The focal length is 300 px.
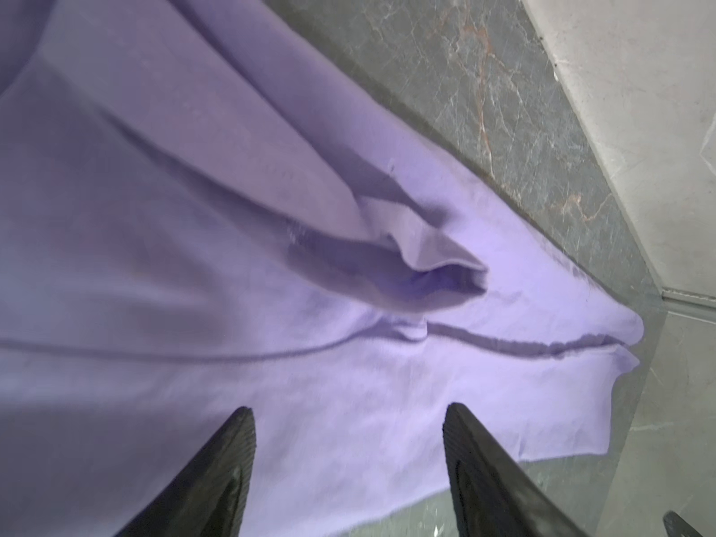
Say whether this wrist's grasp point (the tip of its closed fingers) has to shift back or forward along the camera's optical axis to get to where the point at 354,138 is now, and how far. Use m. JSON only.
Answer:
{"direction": "forward", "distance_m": 0.040}

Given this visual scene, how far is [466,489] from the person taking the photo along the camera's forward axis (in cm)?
8.4

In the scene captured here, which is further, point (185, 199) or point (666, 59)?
point (666, 59)

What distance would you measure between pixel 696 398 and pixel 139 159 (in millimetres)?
832

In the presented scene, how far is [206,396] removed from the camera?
0.403ft

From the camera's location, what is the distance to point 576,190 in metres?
0.27

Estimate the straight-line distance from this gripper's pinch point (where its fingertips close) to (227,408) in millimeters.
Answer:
62

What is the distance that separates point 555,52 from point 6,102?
11.67 inches

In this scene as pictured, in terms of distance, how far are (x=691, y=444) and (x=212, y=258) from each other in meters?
0.80

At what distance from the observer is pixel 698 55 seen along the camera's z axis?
20.8 cm

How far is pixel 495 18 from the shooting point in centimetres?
17.4

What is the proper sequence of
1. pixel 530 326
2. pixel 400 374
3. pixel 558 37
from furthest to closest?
1. pixel 530 326
2. pixel 558 37
3. pixel 400 374

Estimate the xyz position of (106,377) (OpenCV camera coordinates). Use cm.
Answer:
(-8.6, 3.5, 10.2)

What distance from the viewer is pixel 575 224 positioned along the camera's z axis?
0.28 meters

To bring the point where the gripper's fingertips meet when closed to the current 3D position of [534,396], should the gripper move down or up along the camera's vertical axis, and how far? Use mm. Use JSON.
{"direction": "down", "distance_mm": 63}

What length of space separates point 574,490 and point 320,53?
22.56 inches

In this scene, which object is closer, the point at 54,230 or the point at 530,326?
the point at 54,230

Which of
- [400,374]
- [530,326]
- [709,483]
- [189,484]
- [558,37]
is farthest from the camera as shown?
[709,483]

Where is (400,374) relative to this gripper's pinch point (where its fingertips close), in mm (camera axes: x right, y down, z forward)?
(25, 4, 65)

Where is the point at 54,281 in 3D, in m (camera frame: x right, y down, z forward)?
(-0.093, 0.004, 0.090)

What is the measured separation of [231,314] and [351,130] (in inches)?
3.59

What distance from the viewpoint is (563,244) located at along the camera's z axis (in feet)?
0.91

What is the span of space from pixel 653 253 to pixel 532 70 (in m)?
0.45

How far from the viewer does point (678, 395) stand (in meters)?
0.56

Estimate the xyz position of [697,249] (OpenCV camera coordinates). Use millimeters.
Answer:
(461, -25, 419)

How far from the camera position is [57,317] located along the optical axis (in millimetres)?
92

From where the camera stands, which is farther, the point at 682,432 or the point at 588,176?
the point at 682,432
